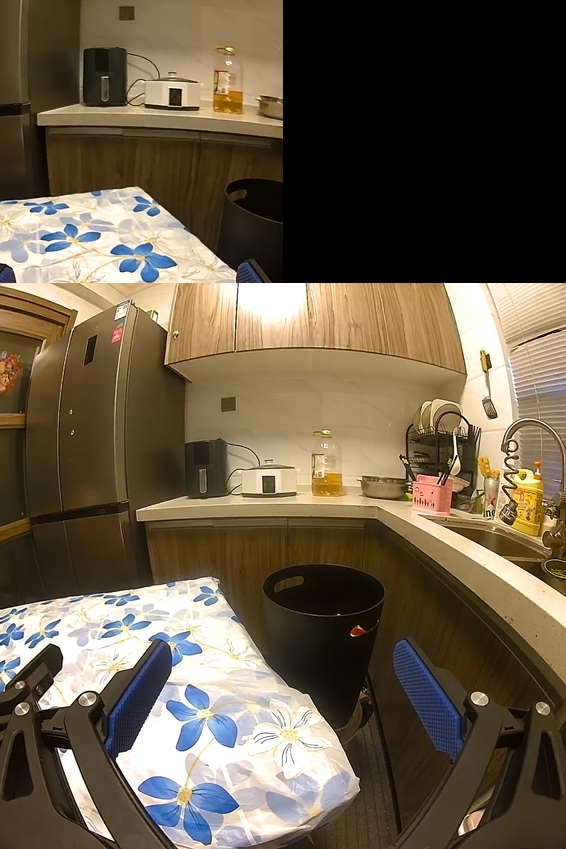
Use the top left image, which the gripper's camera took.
Could you check if the bin @ (276, 236) is closer to the camera than 500 millimeters? Yes.
Could you check if the blue-flowered tablecloth @ (48, 263) is closer to the camera than 150 millimeters? No.
Could you check if point (40, 262) is closer to the camera than 200 millimeters? No.
Could you check if point (171, 242) is closer to the camera than 900 millimeters? Yes.
